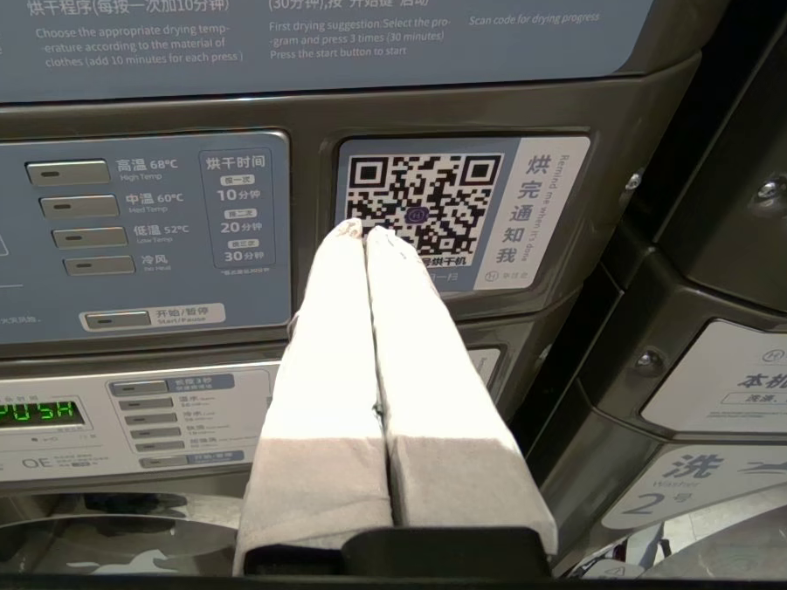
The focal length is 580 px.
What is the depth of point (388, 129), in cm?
20.5
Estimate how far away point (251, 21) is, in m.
0.17
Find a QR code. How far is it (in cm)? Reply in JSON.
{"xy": [421, 194], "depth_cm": 23.0}
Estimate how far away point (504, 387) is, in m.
0.35
